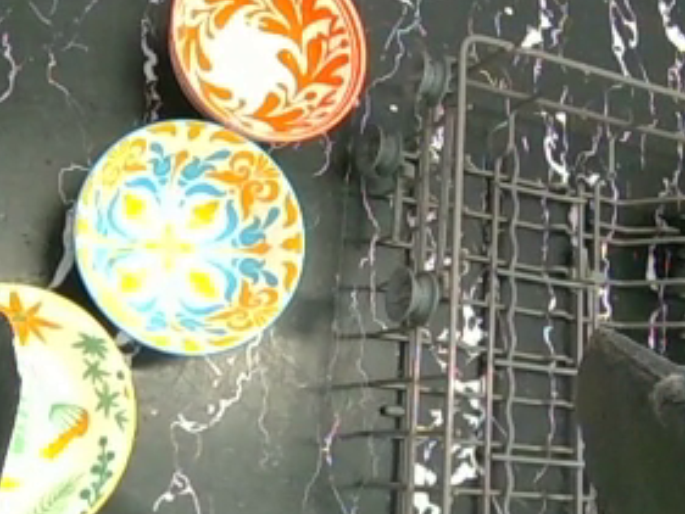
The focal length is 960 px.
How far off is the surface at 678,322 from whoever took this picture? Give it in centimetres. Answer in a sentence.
The z-distance from the camera to the surface at 678,322 is 68.9 centimetres.
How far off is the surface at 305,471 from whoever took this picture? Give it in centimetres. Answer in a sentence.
The z-distance from the camera to the surface at 305,471 is 54.7 centimetres.
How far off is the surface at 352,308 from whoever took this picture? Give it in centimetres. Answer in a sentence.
The z-distance from the camera to the surface at 352,308 is 57.6 centimetres.
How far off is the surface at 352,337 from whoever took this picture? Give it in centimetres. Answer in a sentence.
The z-distance from the camera to the surface at 352,337 is 57.3 centimetres.
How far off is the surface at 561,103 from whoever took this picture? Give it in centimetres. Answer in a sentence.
The z-distance from the camera to the surface at 561,103 is 67.2 centimetres.
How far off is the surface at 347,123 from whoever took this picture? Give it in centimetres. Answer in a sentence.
The z-distance from the camera to the surface at 347,123 is 59.4 centimetres.
